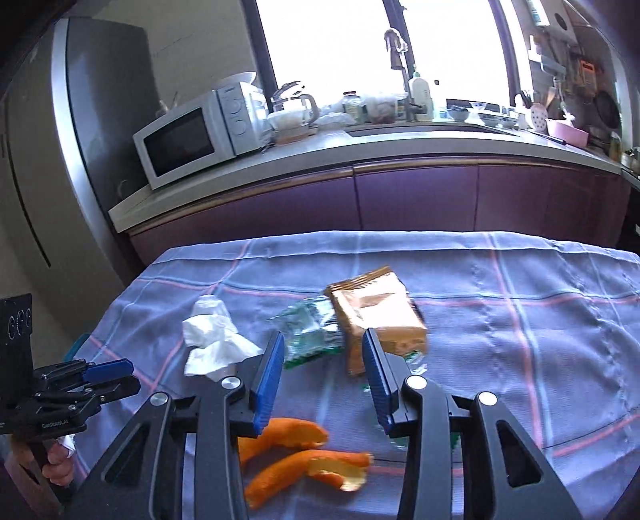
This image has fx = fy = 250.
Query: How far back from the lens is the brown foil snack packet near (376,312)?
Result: Around 19 centimeters.
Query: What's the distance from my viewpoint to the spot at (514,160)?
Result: Around 47 centimeters.
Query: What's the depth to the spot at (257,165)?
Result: Around 51 centimeters.
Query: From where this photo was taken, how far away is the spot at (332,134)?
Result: Around 72 centimeters.
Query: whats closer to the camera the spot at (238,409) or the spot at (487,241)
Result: The spot at (238,409).
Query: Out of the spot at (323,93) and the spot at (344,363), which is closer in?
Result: The spot at (344,363).
